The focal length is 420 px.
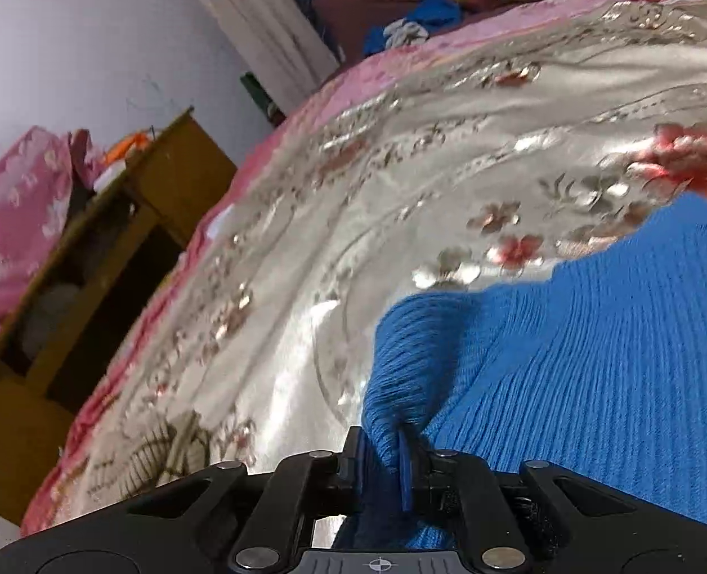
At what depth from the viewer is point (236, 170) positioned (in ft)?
4.632

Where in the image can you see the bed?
[464,170]

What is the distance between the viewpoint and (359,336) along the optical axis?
286mm

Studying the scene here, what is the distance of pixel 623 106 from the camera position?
0.305m

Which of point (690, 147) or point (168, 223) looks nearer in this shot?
point (690, 147)

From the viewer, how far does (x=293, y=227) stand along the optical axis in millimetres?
517

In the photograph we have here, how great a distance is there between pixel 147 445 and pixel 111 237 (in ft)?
3.306

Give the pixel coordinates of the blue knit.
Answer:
(634,373)

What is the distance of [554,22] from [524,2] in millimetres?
757

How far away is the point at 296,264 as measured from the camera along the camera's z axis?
1.421 ft

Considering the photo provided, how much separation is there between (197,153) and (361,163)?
101.3 centimetres

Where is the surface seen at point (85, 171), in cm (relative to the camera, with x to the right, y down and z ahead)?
(-96.4, -43.9, 125.4)

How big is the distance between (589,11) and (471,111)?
0.384m

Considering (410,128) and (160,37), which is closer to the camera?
(410,128)

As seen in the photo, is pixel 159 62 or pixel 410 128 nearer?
pixel 410 128

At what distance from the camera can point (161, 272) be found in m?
1.202

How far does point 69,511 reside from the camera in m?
0.406

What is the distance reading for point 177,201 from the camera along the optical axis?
123.2 cm

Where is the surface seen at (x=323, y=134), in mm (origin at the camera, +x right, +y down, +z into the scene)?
(-60, -295, 773)
